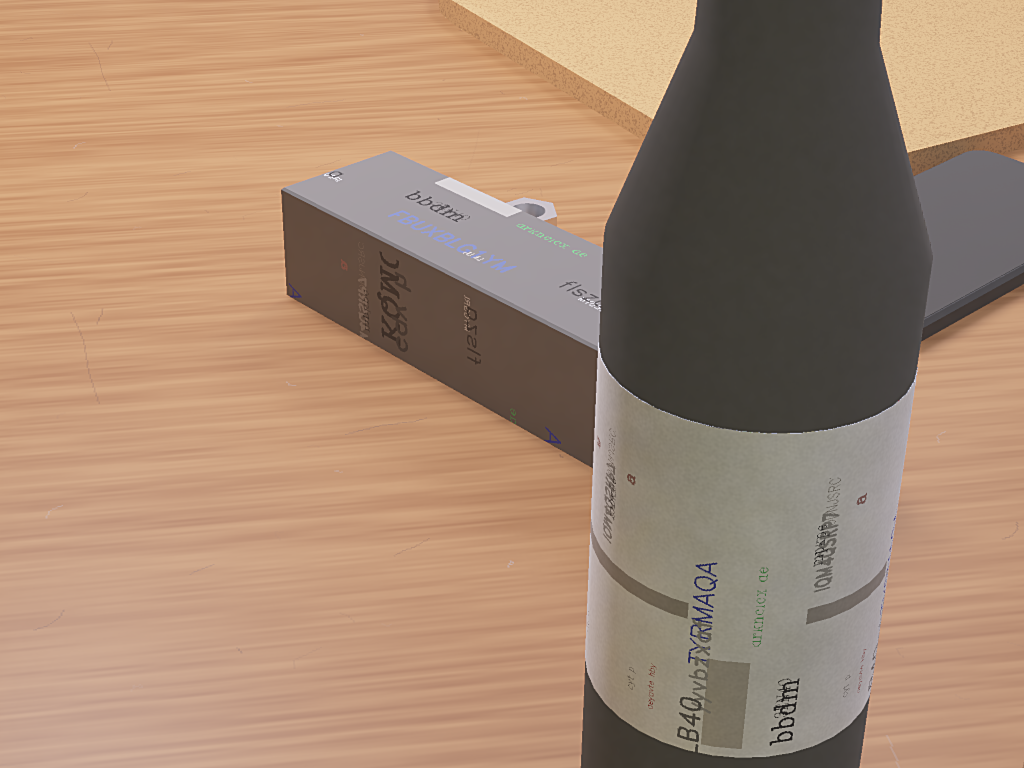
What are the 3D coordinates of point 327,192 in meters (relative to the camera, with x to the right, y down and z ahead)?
(-0.059, -0.061, 0.589)

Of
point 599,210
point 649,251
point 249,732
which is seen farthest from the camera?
point 599,210

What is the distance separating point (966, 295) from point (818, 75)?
0.313m

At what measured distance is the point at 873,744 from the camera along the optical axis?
1.397 ft

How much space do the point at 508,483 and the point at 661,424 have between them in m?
0.189

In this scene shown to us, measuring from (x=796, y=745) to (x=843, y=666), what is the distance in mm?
19

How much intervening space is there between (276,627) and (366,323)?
0.147 m

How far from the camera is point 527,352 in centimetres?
52.7

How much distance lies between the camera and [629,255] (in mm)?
326

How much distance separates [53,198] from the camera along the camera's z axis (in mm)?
676

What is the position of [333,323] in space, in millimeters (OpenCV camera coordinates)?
(-58, -20, 597)

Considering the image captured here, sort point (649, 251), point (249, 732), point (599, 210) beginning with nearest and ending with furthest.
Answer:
1. point (649, 251)
2. point (249, 732)
3. point (599, 210)

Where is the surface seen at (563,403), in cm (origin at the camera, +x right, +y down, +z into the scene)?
(1.5, 0.6, 52.3)

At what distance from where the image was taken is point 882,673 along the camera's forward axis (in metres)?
0.448

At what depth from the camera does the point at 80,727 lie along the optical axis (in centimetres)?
42.7

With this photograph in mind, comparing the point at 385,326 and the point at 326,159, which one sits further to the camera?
the point at 326,159

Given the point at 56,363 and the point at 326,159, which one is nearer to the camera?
the point at 56,363

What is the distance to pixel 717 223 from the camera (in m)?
0.313

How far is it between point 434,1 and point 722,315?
586mm

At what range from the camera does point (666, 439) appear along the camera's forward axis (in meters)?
0.333

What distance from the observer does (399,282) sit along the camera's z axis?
1.843 feet

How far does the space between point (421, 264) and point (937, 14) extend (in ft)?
1.320

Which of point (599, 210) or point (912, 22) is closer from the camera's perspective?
point (599, 210)
